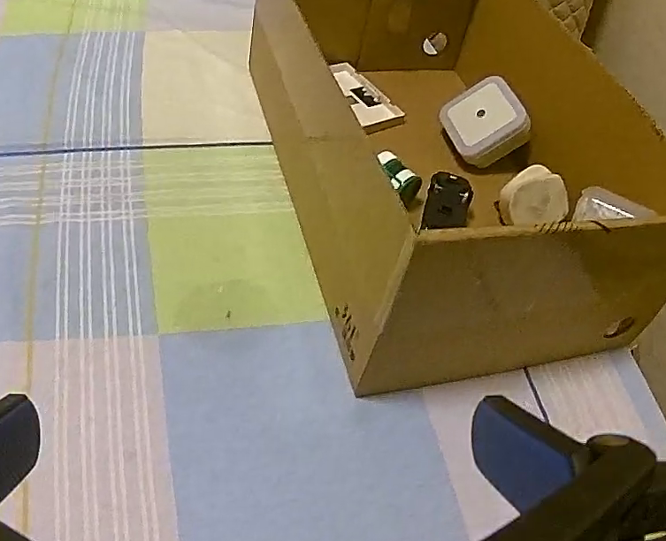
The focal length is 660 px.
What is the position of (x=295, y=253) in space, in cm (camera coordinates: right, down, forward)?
(-2.5, -1.2, 43.7)

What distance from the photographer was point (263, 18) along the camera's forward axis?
19.30 inches

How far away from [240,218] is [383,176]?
176mm

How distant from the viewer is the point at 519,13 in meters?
0.511

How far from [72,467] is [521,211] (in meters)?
0.342

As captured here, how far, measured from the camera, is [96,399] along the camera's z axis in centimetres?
33.6

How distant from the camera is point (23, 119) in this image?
47.3cm

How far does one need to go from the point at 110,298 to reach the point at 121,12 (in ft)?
1.178

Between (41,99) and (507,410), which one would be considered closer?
(507,410)

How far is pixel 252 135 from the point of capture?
0.510 meters

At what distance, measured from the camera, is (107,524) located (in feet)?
0.958

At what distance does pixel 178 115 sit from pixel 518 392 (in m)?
0.333

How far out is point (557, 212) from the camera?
18.53 inches

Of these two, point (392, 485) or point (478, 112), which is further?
point (478, 112)

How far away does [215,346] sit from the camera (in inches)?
14.82

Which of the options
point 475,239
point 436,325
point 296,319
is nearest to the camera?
point 475,239

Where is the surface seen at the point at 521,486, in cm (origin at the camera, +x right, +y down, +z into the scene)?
(3.7, 4.1, 11.9)
